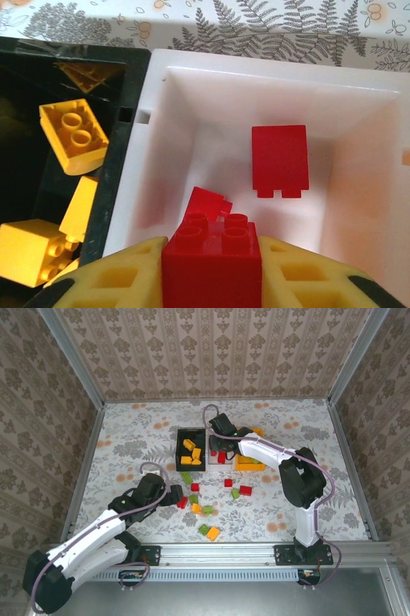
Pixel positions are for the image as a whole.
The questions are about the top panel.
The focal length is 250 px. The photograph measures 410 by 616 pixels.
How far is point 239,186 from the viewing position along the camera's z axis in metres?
0.18

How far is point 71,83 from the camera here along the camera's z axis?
165mm

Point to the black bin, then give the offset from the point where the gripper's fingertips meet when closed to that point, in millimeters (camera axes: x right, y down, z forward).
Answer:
(111, 164), offset (-45, -31, 22)

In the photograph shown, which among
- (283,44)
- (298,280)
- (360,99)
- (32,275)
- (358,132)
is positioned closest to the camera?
(298,280)

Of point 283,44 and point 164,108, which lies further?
point 283,44

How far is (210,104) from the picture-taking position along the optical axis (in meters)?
0.15

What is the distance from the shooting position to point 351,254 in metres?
0.12

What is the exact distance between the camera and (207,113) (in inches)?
6.55

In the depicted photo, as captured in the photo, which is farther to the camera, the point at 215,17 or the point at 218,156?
the point at 215,17

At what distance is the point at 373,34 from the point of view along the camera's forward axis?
0.601ft

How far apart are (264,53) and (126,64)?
0.12 meters

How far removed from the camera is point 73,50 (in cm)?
12.9

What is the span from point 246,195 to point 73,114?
0.14 metres

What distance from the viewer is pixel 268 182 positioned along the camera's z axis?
0.478 feet

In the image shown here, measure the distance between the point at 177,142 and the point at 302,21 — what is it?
14.1cm

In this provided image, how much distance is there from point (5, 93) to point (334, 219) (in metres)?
0.23

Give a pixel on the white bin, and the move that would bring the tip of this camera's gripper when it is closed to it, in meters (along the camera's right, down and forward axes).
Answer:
(269,80), offset (0.026, -0.068, 0.017)

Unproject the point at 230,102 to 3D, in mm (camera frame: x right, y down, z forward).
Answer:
(13, -29, 141)

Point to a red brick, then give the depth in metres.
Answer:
[211,257], 0.072 metres

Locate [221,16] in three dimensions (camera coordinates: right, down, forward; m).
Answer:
(0.012, -0.114, 0.206)
